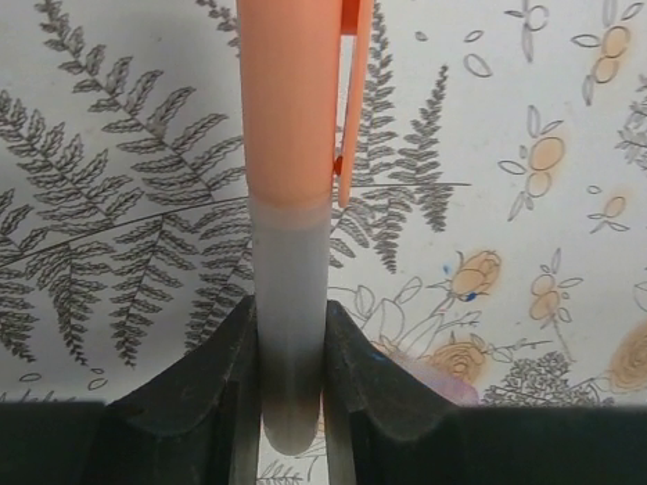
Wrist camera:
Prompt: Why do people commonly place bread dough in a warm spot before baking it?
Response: The warmth helps the yeast make the dough rise.

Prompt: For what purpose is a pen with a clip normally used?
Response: It is normally used for writing or drawing.

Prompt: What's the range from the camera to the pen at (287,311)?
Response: Depth: 10.1 centimetres.

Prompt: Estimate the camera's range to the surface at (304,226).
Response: Close to 8.9 centimetres.

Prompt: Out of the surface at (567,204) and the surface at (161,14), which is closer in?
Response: Pretty sure it's the surface at (161,14).

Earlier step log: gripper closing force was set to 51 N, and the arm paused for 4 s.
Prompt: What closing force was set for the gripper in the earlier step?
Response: The gripper closing force was set to 51 N.

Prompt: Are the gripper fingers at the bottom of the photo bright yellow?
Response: No, they are black.

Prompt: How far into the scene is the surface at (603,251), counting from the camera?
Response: 20.2 centimetres.

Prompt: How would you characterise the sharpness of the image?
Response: Somewhat soft and slightly blurry.

